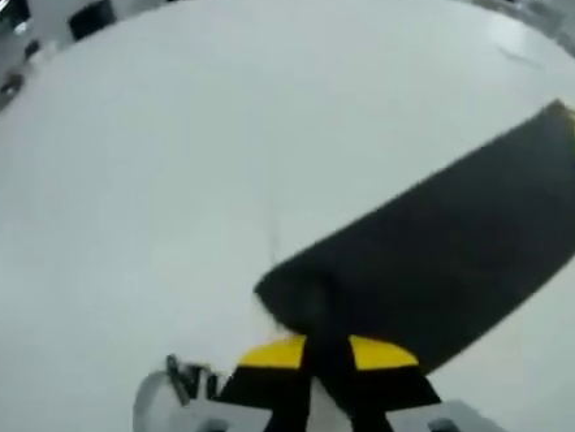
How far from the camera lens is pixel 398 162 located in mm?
177

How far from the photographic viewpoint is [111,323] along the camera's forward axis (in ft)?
0.420

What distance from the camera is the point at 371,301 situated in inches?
4.86

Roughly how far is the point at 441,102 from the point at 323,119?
12.4cm

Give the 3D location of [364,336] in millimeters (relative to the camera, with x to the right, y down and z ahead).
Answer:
(34, 55, 115)

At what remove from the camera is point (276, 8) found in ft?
1.426

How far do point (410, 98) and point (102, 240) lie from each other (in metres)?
0.279

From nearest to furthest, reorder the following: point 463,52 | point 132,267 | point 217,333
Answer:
point 217,333, point 132,267, point 463,52

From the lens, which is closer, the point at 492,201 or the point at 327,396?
the point at 327,396

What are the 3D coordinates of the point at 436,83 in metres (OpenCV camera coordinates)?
(0.155, -0.145, 0.242)

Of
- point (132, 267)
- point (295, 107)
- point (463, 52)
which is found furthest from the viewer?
point (463, 52)

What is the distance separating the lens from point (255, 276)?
0.139 m

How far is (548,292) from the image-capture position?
111 mm

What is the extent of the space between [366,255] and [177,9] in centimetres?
81.5

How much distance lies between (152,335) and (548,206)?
0.281 metres

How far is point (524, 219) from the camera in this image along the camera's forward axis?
139mm

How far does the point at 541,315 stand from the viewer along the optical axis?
0.343 feet

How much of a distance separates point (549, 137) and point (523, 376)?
0.852ft

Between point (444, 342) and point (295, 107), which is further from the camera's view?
point (295, 107)

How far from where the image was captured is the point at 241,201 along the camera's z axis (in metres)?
0.167

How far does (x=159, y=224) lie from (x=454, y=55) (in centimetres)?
41.9

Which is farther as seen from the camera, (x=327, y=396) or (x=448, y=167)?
(x=448, y=167)

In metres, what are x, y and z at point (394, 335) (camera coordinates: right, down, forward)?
(0.049, 0.056, 0.113)
